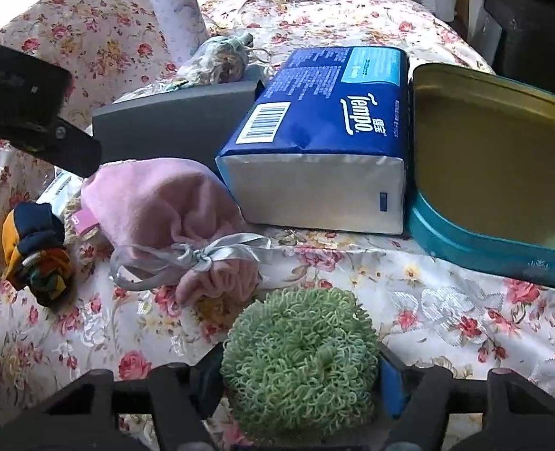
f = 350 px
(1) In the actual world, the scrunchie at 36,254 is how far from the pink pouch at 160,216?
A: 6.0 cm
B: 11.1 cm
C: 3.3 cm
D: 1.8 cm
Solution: B: 11.1 cm
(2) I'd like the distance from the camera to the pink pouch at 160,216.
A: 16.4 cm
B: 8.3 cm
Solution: A: 16.4 cm
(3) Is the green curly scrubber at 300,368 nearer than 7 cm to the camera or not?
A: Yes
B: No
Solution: B: No
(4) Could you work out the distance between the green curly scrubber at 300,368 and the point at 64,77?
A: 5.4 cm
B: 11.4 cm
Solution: B: 11.4 cm
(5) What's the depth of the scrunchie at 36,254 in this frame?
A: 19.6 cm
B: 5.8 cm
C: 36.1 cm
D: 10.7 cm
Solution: A: 19.6 cm
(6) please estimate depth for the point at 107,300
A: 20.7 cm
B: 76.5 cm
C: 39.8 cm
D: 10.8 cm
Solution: A: 20.7 cm
